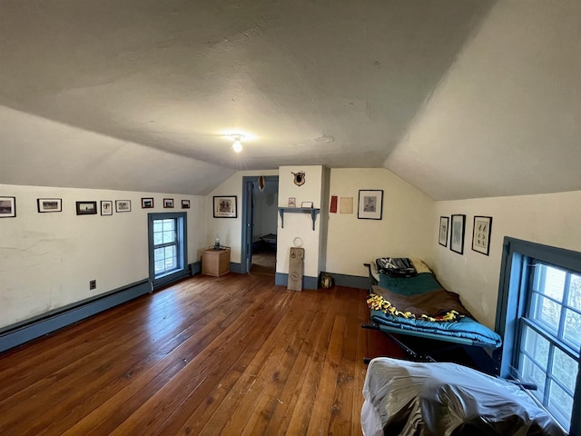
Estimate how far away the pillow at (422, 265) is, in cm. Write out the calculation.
Edge pixels: (410, 259), (432, 273)
Physical size: about 42.2 cm
Apparent size = sqrt((432 - 410)^2 + (273 - 259)^2) = 26 px
Focal length: about 240 px
Depth = focal length * physical size / apparent size = 240 * 42.2 / 26 = 389.5 cm
